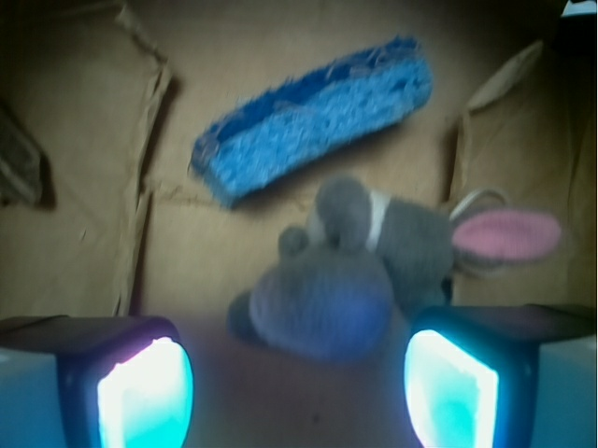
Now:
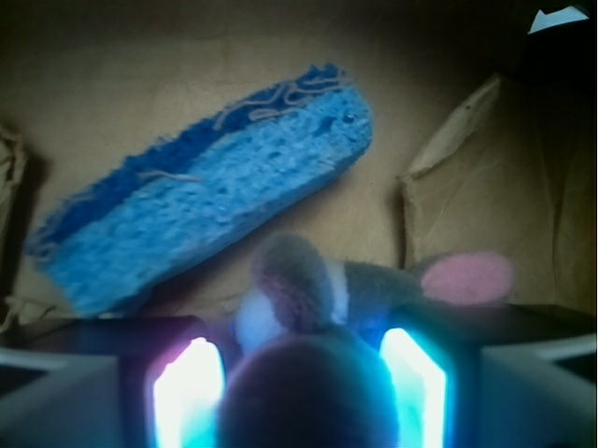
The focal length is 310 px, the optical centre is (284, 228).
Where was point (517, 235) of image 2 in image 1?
[541, 174]
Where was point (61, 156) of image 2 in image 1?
[192, 77]
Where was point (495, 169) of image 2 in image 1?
[529, 119]
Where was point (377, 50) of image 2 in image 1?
[442, 14]
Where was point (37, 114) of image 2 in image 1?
[174, 43]
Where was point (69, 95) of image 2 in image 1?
[199, 31]
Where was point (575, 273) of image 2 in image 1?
[587, 213]
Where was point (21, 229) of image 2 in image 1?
[158, 128]
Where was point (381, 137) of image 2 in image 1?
[439, 83]
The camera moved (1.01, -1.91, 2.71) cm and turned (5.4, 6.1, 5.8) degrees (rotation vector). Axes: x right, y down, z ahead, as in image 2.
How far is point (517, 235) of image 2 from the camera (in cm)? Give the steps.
Match in image 1: (541, 174)
Lens distortion: too large to triangulate
Depth by eye ≈ 8.4 cm
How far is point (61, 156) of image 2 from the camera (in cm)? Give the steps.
Match in image 1: (192, 77)
Lens distortion: too large to triangulate
Depth by eye ≈ 7.4 cm
